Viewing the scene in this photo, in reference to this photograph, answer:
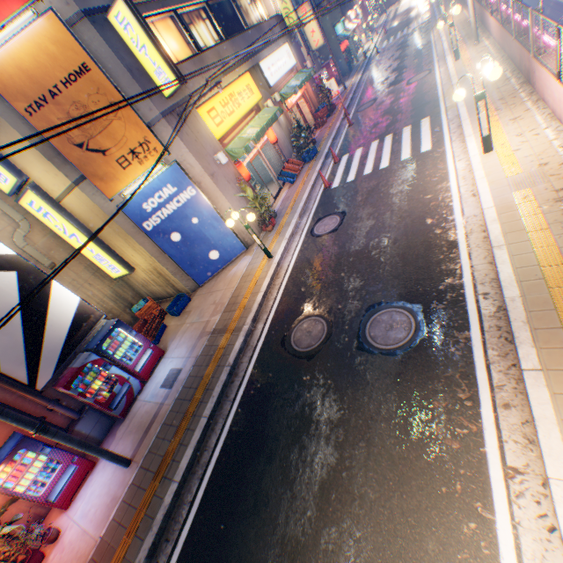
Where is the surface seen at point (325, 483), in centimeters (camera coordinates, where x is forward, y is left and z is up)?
(474, -73, -340)

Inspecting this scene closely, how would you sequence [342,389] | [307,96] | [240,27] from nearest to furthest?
[342,389] < [240,27] < [307,96]

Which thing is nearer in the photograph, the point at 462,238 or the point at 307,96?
the point at 462,238

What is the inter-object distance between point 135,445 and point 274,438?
448cm

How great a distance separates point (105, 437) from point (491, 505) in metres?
9.77

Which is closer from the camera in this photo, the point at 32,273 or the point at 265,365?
the point at 265,365

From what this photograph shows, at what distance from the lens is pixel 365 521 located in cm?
412

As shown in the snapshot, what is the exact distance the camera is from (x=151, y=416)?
816cm

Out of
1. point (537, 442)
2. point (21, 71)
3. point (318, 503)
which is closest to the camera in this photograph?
point (537, 442)

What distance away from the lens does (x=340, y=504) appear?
14.5 feet

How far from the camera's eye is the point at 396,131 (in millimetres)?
13133

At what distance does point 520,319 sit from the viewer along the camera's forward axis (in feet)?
15.2

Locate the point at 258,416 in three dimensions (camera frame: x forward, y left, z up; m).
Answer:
(6.41, 0.53, -3.07)

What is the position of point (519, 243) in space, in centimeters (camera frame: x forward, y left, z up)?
(558, -472, 76)

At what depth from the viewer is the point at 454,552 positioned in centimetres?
346

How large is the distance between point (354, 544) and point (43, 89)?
42.7 ft

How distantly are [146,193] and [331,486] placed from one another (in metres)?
10.3

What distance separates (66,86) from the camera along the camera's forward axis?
837 centimetres

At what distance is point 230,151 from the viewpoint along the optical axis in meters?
12.0

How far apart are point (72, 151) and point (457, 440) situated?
12.3 metres

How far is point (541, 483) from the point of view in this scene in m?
3.44

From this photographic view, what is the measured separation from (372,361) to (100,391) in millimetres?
8211

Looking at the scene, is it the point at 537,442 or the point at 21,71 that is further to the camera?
the point at 21,71
